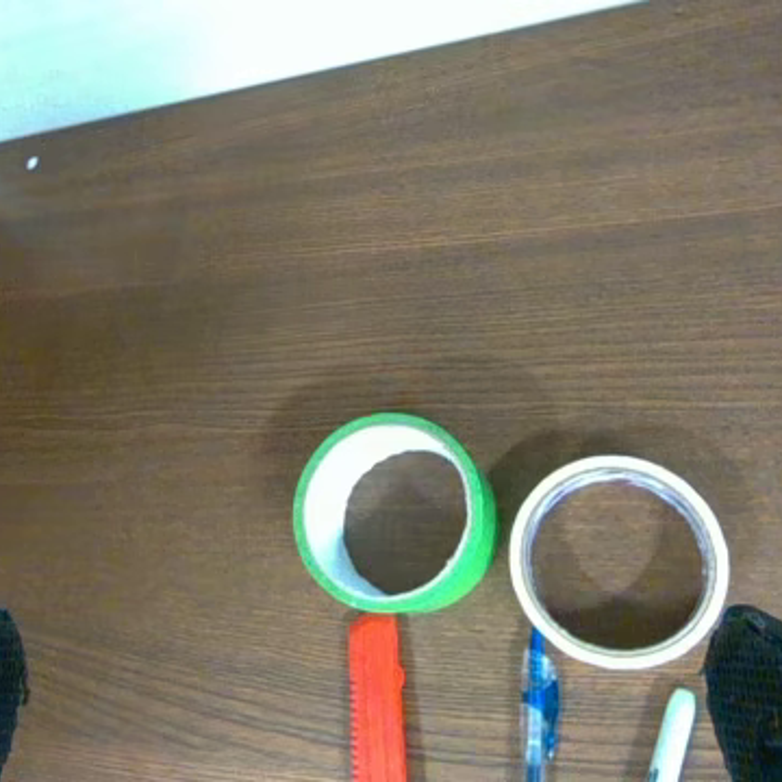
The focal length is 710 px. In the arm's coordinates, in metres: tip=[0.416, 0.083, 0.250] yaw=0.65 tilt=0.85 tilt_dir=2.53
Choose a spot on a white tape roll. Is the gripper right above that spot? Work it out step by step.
White tape roll: pixel (591, 470)
Going straight down, the gripper lands at: (548, 644)
Gap right in the image ≈ 0.026 m
Gap up in the image ≈ 0.076 m
Image right, in the arm's axes = (cos(yaw), sin(yaw)) = (cos(0.65), sin(0.65)) = (0.796, 0.605)
Image up, in the arm's axes = (-sin(yaw), cos(yaw)) = (-0.605, 0.796)
Move = gap right × image right + gap up × image up = 0.026 × (0.796, 0.605) + 0.076 × (-0.605, 0.796) = (-0.025, 0.076) m
Target = tip + move = (0.416, 0.083) + (-0.025, 0.076) = (0.391, 0.159) m
Distance to move = √((-0.025)² + 0.076²) = 0.080 m
Lined up (within 0.02 m)? 0.080 ≥ 0.02, so no
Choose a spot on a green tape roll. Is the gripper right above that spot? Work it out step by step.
Green tape roll: pixel (383, 435)
Going straight down, the gripper lands at: (548, 644)
Gap right in the image ≈ -0.070 m
Gap up in the image ≈ 0.096 m
Image right, in the arm's axes = (cos(yaw), sin(yaw)) = (cos(0.65), sin(0.65)) = (0.796, 0.605)
Image up, in the arm's axes = (-sin(yaw), cos(yaw)) = (-0.605, 0.796)
Move = gap right × image right + gap up × image up = -0.070 × (0.796, 0.605) + 0.096 × (-0.605, 0.796) = (-0.114, 0.034) m
Target = tip + move = (0.416, 0.083) + (-0.114, 0.034) = (0.302, 0.117) m
Distance to move = √((-0.114)² + 0.034²) = 0.119 m
Lined up (within 0.02 m)? 0.119 ≥ 0.02, so no
